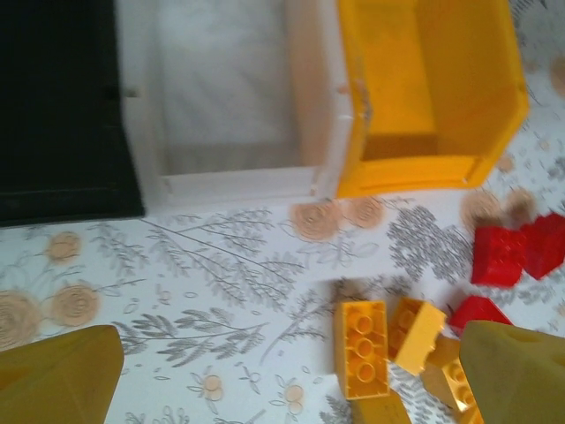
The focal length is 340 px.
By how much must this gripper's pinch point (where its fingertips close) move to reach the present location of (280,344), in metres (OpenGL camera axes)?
(-0.006, -0.060, -0.152)

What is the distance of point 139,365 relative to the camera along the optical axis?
226 mm

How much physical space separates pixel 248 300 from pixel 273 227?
56 mm

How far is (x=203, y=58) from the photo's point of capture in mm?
261

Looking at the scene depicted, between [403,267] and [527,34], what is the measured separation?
10.29 inches

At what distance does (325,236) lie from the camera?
0.262 metres

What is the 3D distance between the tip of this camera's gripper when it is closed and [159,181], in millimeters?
137

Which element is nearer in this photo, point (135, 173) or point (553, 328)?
point (135, 173)

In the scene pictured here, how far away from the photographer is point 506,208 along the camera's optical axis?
0.977 ft

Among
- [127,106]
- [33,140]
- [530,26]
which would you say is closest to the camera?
[127,106]

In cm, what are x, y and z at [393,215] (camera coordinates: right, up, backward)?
(8.6, -0.3, -27.6)

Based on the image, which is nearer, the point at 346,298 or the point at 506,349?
the point at 506,349

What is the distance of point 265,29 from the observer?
0.901 ft

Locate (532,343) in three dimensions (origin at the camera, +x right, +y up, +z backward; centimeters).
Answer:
(5.5, -2.9, -7.5)

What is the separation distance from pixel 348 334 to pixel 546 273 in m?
0.184

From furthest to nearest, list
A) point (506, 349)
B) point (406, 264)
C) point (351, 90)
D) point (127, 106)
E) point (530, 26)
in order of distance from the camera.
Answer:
1. point (530, 26)
2. point (406, 264)
3. point (351, 90)
4. point (127, 106)
5. point (506, 349)

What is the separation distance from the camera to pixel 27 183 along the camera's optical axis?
0.609ft

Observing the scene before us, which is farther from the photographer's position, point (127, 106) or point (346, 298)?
point (346, 298)

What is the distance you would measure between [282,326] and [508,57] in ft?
0.776

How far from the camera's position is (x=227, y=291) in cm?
24.3

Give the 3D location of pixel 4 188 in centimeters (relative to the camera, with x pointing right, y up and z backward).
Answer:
(-15.0, 1.3, -18.2)

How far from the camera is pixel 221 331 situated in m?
0.239

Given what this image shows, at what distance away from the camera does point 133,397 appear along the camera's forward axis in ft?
0.731

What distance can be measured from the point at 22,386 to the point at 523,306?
0.341 m

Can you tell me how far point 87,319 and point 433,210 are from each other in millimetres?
269

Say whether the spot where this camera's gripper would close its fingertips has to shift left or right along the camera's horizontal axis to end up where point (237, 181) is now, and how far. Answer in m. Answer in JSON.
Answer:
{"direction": "left", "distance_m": 0.031}

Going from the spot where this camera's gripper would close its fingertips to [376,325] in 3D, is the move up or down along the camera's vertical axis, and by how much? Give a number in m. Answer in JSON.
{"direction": "down", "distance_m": 0.045}
